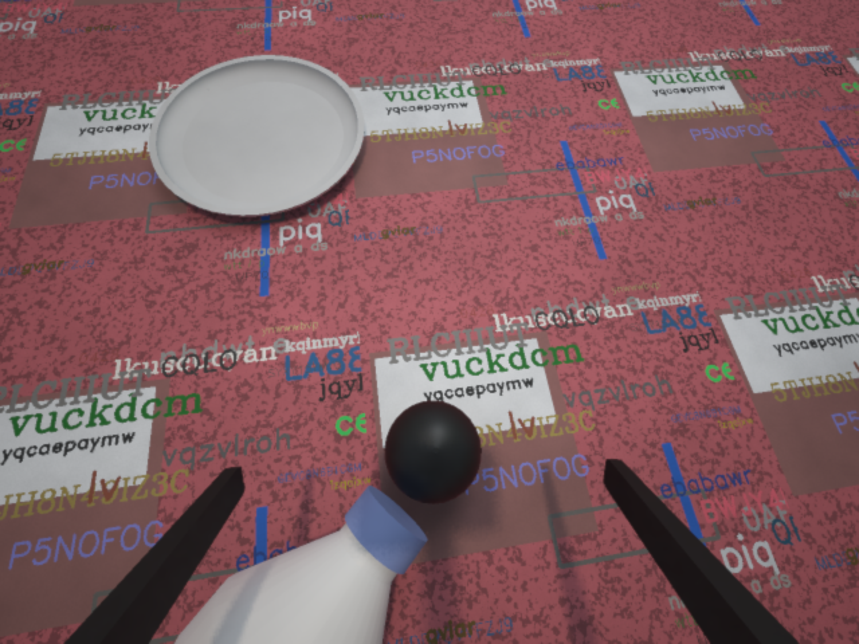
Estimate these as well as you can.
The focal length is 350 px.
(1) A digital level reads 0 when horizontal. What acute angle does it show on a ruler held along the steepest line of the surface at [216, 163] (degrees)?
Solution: 0
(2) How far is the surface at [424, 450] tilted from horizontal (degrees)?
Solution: 11
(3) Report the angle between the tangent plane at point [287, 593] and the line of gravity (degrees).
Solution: 45
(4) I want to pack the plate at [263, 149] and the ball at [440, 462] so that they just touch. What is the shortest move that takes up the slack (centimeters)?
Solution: 13.6
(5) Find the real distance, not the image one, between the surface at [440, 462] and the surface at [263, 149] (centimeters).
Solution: 22.3
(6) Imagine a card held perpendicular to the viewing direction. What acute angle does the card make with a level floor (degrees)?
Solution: 20
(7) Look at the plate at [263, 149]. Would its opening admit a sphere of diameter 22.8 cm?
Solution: no
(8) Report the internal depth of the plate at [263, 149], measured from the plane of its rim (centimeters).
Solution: 0.8
